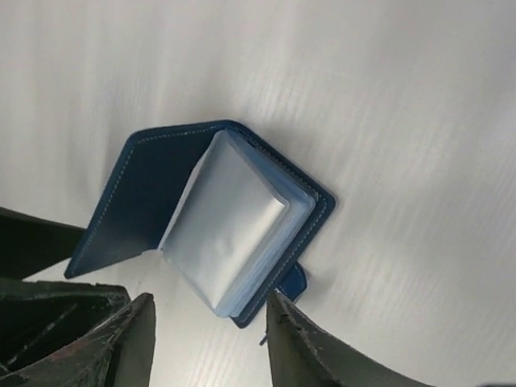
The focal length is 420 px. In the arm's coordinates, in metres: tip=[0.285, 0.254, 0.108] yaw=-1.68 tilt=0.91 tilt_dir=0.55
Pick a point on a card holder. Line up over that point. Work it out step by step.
Card holder: pixel (249, 199)
Spot straight below the gripper: (321, 255)
Error right in the picture ~ -0.036 m
Error up in the picture ~ 0.029 m
Picture right, in the arm's axes = (cos(yaw), sin(yaw)) = (cos(-1.68), sin(-1.68)) = (-0.109, -0.994)
Picture up, in the arm's axes = (-sin(yaw), cos(yaw)) = (0.994, -0.109)
Move = error right * picture right + error up * picture up = -0.036 * (-0.109, -0.994) + 0.029 * (0.994, -0.109) = (0.033, 0.033) m
Goal = tip + move = (0.285, 0.254) + (0.033, 0.033) = (0.318, 0.287) m
Length of the move = sqrt(0.033**2 + 0.033**2) = 0.047 m
Lined up to begin with (within 0.02 m)? 0.047 >= 0.02, so no
